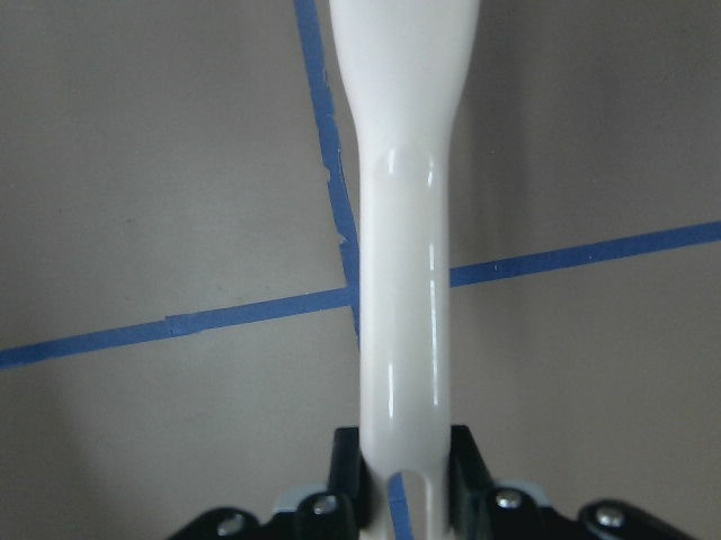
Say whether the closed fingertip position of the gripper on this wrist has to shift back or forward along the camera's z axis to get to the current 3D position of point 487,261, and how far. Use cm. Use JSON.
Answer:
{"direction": "forward", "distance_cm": 10.2}

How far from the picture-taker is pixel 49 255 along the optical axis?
266 mm

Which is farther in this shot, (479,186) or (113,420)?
(113,420)

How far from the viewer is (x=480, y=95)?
24.6 cm

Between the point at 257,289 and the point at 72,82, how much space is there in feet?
0.435

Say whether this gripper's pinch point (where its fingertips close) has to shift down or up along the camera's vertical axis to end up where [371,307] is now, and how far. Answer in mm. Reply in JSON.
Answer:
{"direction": "up", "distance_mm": 49}

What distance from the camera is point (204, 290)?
0.268m

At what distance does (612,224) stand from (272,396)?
0.641ft

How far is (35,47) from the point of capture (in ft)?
0.805

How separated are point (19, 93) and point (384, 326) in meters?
0.231

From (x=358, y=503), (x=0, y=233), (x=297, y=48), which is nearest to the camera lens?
(x=358, y=503)

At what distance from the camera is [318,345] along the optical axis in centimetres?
27.2

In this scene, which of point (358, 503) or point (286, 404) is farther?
point (286, 404)

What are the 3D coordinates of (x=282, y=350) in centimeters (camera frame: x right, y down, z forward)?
(-4.5, 4.4, 27.3)

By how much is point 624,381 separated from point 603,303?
45mm

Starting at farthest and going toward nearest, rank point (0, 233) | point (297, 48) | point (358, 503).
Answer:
1. point (0, 233)
2. point (297, 48)
3. point (358, 503)

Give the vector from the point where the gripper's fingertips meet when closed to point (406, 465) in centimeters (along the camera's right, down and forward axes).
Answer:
(-0.1, -1.0, -3.0)

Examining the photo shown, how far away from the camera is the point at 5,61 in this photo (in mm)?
247

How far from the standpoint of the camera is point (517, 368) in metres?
0.272

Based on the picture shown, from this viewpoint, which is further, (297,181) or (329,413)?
(329,413)

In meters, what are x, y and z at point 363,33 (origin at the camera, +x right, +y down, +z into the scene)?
(-0.001, -0.060, 0.134)

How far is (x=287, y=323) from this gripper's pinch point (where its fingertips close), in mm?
126

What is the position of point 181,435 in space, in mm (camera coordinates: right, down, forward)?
(-101, 93, 284)

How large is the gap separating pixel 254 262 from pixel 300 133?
0.068m

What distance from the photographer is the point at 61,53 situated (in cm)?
24.5

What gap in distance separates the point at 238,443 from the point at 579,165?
229 millimetres

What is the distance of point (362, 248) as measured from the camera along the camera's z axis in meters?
0.139
